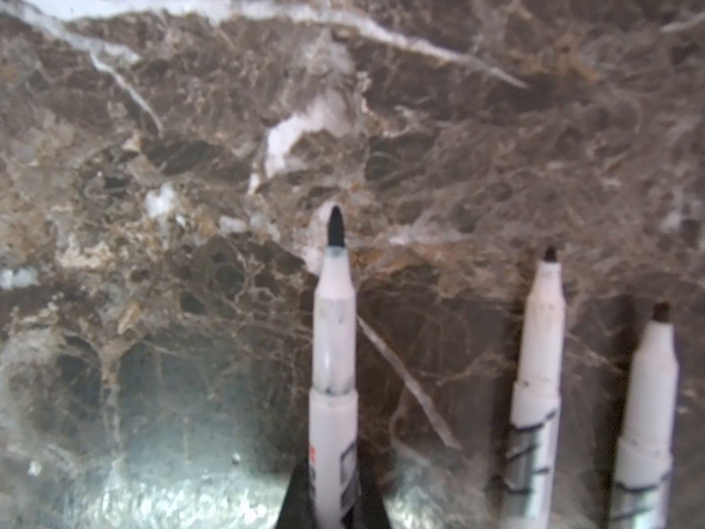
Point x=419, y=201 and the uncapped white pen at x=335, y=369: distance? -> 1.7in
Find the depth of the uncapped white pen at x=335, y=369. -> 3.2in
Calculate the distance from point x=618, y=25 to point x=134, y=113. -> 4.9in
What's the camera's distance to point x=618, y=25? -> 3.6in
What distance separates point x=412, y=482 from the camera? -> 4.1in
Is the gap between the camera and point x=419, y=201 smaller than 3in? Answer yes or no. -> no
